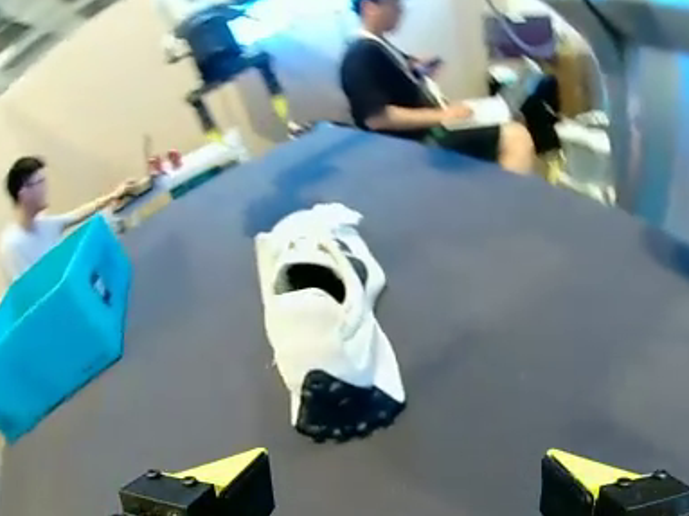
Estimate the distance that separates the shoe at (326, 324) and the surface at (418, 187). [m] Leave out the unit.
0.405

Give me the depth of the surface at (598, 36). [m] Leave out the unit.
0.516

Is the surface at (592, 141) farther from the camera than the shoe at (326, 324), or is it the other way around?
surface at (592, 141)

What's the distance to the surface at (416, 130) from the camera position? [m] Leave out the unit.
1.420

